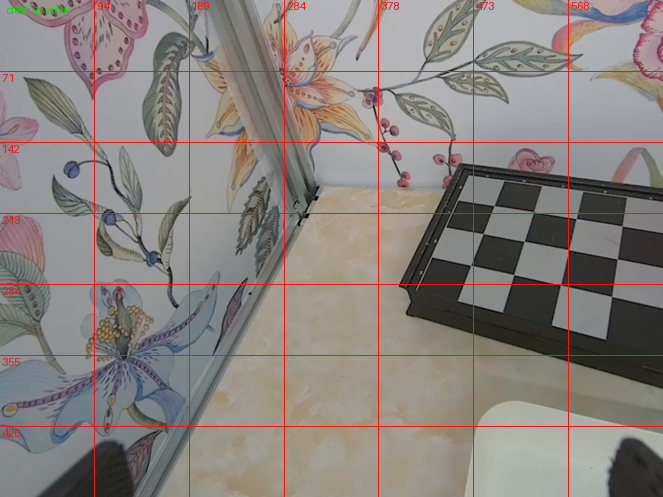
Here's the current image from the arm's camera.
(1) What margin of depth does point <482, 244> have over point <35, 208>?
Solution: 6.6cm
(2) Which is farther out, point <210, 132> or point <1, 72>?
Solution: point <210, 132>
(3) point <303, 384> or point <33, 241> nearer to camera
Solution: point <33, 241>
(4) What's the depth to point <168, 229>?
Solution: 45.9cm
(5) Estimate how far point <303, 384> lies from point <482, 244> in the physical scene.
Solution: 18.6cm
